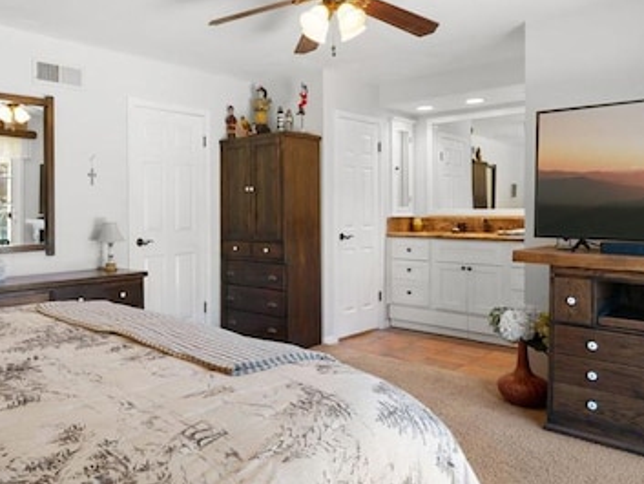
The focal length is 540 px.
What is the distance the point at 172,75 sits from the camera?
4339mm

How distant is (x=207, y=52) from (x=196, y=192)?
123cm

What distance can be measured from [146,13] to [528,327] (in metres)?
2.98

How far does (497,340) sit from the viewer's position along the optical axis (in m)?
5.13

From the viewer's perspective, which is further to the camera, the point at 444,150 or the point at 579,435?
the point at 444,150

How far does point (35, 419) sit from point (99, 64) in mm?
3367

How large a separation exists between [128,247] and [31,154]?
1040 millimetres

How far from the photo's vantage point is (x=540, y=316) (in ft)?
11.7

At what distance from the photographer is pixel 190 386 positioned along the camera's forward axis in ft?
4.50

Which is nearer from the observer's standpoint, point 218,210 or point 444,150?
point 218,210

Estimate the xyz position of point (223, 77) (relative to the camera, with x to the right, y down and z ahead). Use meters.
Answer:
(-0.90, -1.49, 4.76)

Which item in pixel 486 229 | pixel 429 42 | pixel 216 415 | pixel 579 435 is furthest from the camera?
pixel 486 229

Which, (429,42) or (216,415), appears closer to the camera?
(216,415)

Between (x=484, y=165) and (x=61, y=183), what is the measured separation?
13.5 feet

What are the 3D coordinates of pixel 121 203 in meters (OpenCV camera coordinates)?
(-1.57, -0.30, 4.03)

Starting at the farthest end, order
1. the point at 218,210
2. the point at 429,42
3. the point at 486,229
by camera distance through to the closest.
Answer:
the point at 486,229 > the point at 218,210 > the point at 429,42

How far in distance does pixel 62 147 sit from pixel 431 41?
2761 millimetres

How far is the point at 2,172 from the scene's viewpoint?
3.31m

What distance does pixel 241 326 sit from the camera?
15.7 feet

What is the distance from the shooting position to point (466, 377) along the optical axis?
4090 millimetres

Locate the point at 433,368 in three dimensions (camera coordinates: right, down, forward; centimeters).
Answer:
(78, 92, 429)

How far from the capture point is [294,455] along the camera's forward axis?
3.56ft

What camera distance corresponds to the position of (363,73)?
4946 millimetres
